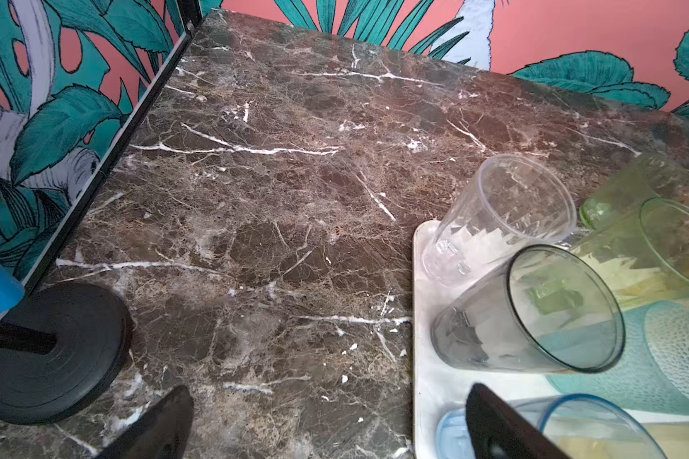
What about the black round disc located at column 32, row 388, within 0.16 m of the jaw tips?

No

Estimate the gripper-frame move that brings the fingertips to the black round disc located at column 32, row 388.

0.246 m to the left, 0.121 m down and 0.093 m forward

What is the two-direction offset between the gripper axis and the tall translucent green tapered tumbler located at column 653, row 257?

0.264 m to the right and 0.025 m down

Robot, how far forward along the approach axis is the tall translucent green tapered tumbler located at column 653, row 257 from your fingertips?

0.132 m

